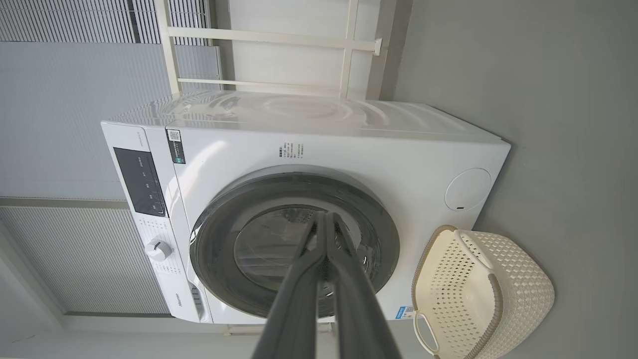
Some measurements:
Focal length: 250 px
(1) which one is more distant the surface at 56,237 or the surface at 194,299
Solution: My answer is the surface at 56,237.
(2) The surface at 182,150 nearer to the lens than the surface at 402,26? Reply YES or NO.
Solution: YES
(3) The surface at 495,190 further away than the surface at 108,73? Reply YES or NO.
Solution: NO
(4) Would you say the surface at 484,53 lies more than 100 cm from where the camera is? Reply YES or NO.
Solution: NO
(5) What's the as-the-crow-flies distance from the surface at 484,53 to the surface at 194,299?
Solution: 95.6 cm or so.
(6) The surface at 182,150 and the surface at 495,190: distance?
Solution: About 64.2 cm, straight-line.
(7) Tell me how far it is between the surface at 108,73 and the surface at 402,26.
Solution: 127.6 cm or so.
